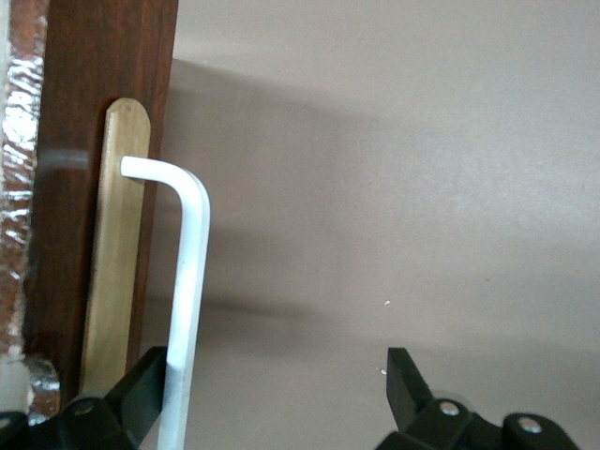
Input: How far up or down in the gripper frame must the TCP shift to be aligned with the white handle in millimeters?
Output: up by 77 mm
